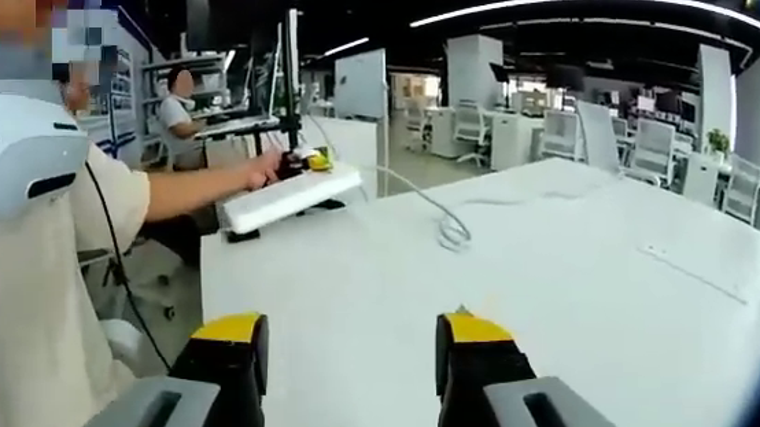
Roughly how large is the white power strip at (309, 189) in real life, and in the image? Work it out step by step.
Actual size ≈ 23.1 cm
Edges: (227, 220), (358, 171)
Size in pixels = √((358 − 227)² + (220 − 171)²) = 140 px
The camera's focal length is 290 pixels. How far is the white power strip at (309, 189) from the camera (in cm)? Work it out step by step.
Distance = focal length × actual size ÷ size in pixels = 290 × 23.1 ÷ 140 = 47.9 cm
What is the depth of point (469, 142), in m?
3.857
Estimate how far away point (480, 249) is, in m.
0.379
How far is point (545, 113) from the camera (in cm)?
280.7
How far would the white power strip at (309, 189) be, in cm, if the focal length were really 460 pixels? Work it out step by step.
Distance = focal length × actual size ÷ size in pixels = 460 × 23.1 ÷ 140 = 75.9 cm
